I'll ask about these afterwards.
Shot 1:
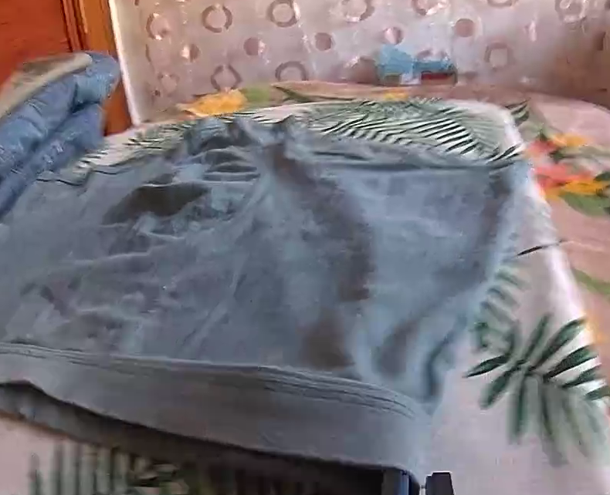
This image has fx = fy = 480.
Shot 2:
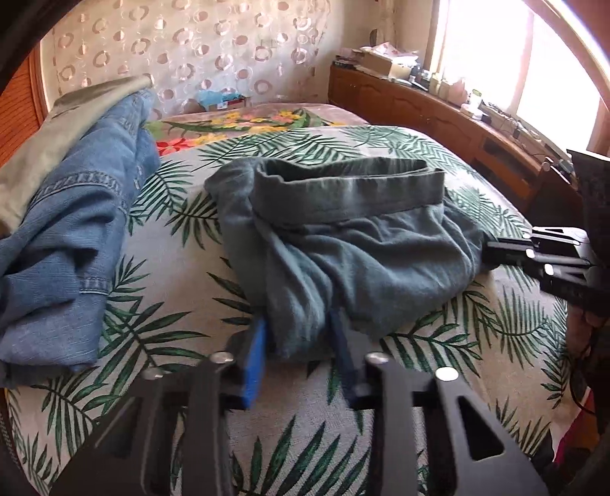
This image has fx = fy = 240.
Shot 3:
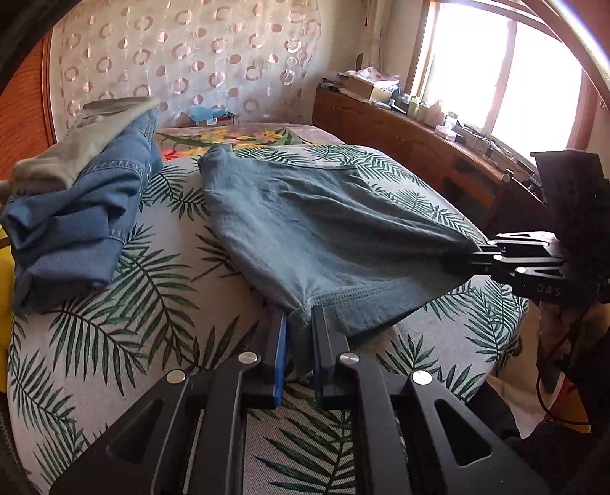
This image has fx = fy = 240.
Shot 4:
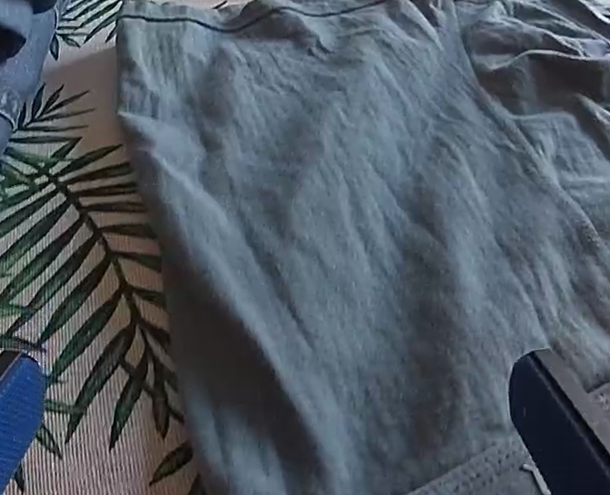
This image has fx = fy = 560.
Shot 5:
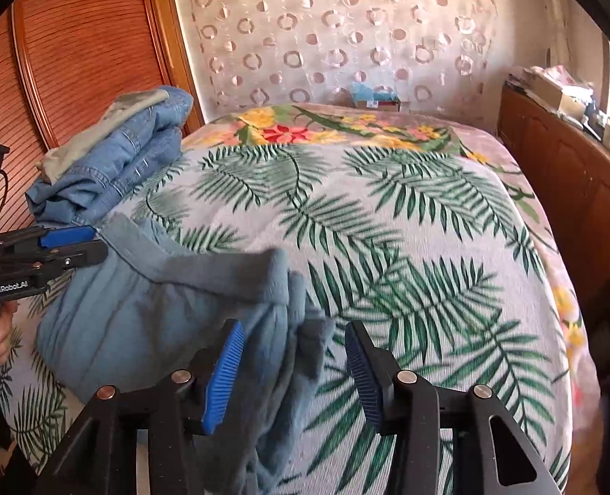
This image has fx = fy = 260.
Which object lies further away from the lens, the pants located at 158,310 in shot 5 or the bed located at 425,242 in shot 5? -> The bed
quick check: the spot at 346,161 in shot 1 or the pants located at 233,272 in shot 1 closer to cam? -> The pants located at 233,272 in shot 1
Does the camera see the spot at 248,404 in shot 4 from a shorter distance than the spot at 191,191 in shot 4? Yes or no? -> Yes
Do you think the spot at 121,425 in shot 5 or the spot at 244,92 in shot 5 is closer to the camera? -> The spot at 121,425 in shot 5
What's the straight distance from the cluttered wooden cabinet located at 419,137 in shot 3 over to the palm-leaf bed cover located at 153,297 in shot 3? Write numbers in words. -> One hundred fifty-six centimetres
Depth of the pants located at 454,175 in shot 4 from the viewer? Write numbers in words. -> Twenty centimetres
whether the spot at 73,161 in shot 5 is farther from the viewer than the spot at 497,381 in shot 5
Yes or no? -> Yes
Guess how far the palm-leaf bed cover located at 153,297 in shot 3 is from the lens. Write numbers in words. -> Seventeen centimetres
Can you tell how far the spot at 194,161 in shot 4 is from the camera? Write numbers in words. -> Nineteen centimetres
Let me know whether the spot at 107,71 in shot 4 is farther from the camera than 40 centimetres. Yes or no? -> No
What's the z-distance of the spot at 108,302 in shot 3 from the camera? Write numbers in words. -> Fifteen centimetres
